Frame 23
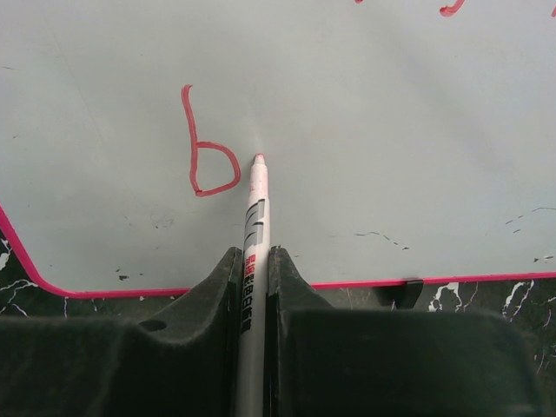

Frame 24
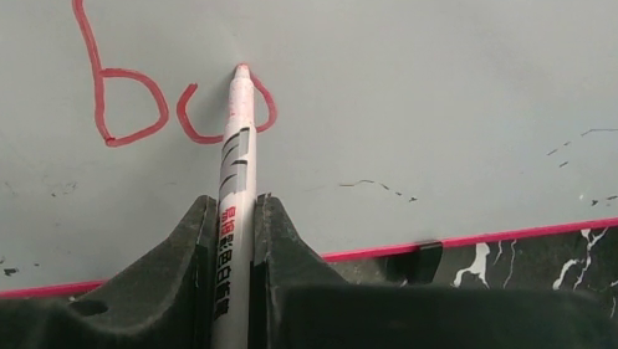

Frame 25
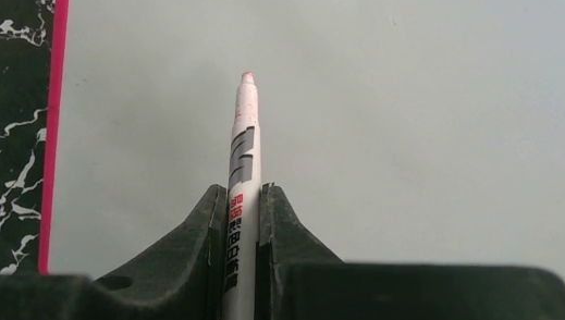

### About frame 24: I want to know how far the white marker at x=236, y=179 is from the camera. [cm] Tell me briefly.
About 14.5 centimeters from the camera.

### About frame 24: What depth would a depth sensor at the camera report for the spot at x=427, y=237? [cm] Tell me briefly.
It's about 28.0 centimeters away.

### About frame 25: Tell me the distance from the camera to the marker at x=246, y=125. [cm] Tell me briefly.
15.8 centimeters or so.

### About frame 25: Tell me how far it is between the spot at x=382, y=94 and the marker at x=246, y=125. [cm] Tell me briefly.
Estimated: 11.5 centimeters.

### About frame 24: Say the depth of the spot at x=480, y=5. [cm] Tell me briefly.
About 18.7 centimeters.

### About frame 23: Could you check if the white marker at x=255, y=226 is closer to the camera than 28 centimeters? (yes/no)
yes

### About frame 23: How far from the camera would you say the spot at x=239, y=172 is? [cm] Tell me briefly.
19.5 centimeters, roughly.

